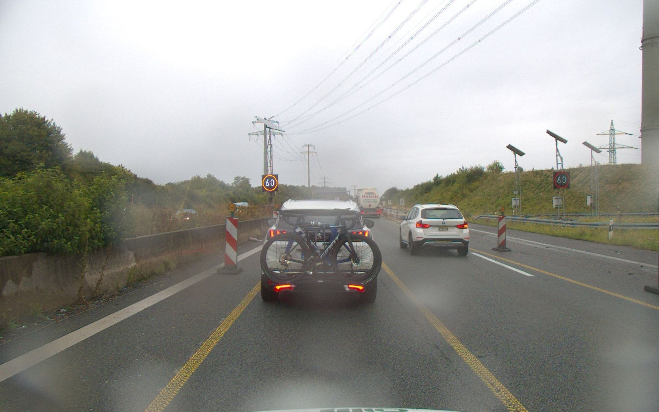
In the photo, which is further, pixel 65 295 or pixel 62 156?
pixel 62 156

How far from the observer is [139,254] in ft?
36.0

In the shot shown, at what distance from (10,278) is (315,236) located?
3.94 m

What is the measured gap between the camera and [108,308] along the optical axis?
8.08m

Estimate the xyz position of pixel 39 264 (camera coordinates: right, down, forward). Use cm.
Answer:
(-400, 80, 750)

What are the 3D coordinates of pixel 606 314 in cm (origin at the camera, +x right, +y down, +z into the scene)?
(388, 153, 791)

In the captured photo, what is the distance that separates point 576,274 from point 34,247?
10938 millimetres

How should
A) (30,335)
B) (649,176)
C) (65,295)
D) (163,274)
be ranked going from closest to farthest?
1. (30,335)
2. (65,295)
3. (163,274)
4. (649,176)

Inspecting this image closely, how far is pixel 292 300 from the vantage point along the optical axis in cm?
735

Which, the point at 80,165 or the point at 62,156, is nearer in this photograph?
the point at 62,156

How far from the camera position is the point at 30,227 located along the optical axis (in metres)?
7.44

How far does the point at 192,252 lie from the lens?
1452cm

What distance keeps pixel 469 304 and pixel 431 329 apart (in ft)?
7.09

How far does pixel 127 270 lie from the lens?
1003cm

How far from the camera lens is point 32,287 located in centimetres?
732

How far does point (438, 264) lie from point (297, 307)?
7.50 m

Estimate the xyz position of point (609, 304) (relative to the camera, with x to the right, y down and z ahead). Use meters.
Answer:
(4.29, 1.52, 8.69)

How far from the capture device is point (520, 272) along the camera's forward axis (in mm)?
12569

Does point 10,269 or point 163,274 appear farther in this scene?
point 163,274

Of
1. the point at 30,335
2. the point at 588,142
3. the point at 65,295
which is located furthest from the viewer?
the point at 588,142

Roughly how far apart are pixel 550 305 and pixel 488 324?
6.78 ft

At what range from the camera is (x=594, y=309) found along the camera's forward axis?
8208mm

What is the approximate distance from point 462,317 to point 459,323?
0.39 meters
